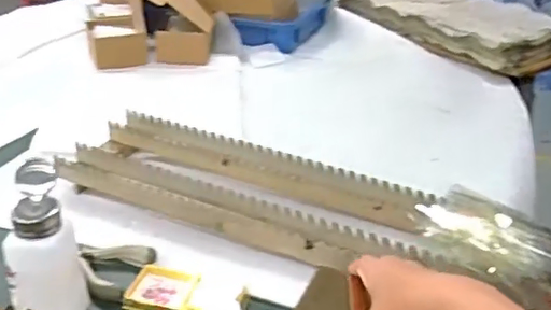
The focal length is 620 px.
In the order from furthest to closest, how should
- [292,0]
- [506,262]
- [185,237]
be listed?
[292,0], [185,237], [506,262]

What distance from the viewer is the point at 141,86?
3.428 feet

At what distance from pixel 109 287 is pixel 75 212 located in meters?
0.163

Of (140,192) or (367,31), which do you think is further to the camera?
(367,31)

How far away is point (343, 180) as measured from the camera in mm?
744

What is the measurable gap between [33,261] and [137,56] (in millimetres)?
670

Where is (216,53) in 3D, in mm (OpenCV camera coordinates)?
(-113, -196, 1204)

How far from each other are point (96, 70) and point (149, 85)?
12.7cm

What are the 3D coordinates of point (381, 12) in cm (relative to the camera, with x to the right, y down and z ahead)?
(21.5, -29.0, 130.3)

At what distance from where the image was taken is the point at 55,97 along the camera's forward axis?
100.9 centimetres

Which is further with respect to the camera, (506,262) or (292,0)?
(292,0)

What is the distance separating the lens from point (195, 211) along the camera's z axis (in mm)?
676

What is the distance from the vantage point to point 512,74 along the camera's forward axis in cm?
110.2

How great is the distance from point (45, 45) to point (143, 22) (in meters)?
0.194

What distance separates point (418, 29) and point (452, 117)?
0.323 m

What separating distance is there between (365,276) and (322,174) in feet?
0.795

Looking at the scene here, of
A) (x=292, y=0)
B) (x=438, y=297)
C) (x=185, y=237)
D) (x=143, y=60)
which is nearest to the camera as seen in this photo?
(x=438, y=297)

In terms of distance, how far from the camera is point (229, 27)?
1.212 meters

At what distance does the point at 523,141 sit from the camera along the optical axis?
0.915 meters

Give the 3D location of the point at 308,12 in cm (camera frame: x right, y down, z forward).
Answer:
(6.6, -29.0, 129.1)

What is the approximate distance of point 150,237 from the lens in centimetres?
67.6

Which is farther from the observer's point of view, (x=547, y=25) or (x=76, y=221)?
(x=547, y=25)

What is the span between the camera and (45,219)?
0.507 m
